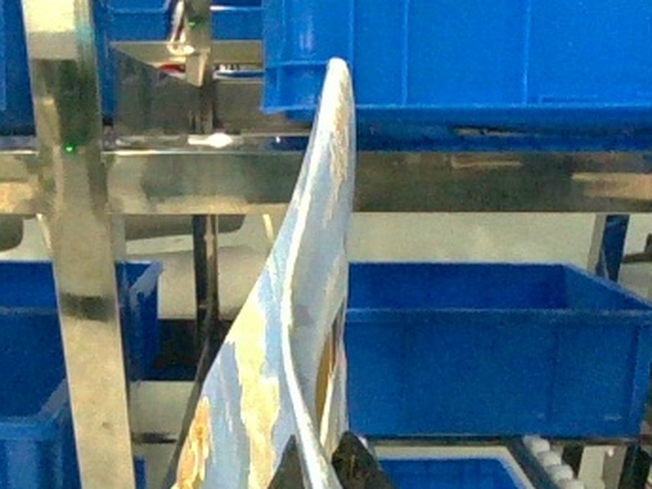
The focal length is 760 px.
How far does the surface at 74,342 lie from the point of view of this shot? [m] Approximately 0.467 meters.
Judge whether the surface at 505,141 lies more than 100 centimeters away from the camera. Nope.
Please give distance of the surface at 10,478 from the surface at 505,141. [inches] Approximately 18.0 inches.
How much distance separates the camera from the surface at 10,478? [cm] Approximately 59.0 centimeters.
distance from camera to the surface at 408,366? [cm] Approximately 98.0 centimeters.
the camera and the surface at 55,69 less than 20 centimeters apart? Nope.
